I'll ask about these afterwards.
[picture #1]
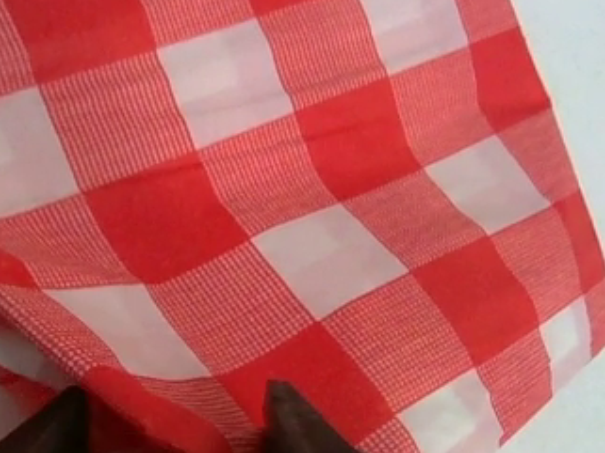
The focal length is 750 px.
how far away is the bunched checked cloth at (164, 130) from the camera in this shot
18.8 cm.
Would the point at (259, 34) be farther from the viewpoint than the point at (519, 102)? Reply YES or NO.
NO.
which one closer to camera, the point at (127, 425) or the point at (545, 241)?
The point at (127, 425).
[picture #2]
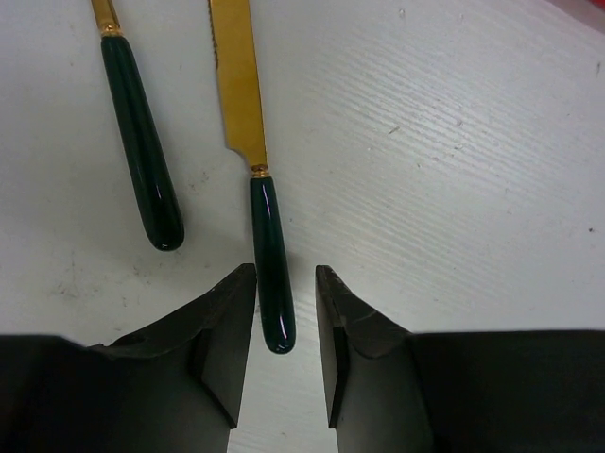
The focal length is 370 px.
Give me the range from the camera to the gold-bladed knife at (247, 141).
15.0 cm.
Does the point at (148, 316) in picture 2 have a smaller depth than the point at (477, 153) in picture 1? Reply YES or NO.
YES.
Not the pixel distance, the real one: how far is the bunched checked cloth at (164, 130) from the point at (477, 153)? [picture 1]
9.9 cm.
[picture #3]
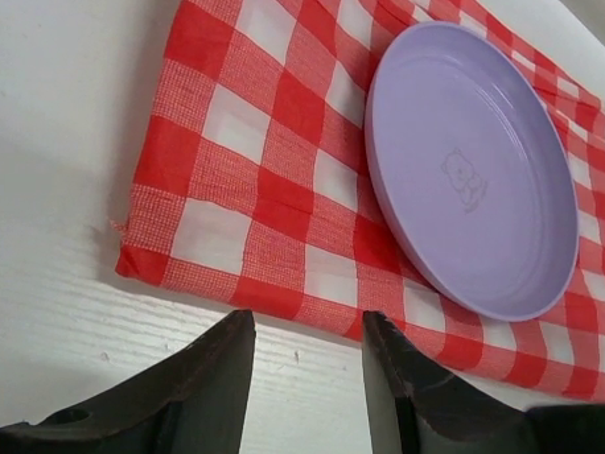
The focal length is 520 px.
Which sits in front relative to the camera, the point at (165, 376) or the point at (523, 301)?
The point at (165, 376).
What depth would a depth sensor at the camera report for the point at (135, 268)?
20.4 cm.
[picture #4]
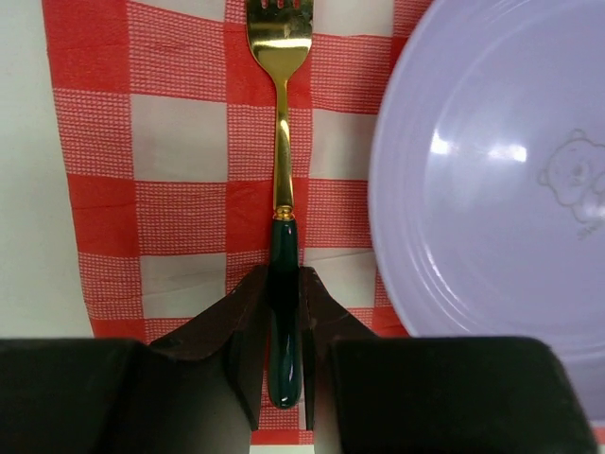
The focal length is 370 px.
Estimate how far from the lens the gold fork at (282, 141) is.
13.6 cm.
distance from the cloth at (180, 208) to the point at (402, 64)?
9.3 cm.
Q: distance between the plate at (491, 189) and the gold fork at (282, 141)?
9.1 cm.
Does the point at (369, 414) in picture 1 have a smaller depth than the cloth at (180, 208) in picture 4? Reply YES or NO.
NO.
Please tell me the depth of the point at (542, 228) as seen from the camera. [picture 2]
17.4 cm.
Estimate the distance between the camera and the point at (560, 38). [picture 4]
14.6 cm.
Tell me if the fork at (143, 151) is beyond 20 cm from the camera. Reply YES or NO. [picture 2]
NO.
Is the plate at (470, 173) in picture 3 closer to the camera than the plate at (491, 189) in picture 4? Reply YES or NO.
NO.
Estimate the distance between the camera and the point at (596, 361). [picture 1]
29.2 cm.
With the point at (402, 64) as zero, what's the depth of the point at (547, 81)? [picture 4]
2.4 cm.
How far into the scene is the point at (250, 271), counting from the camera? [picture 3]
22.5 cm.
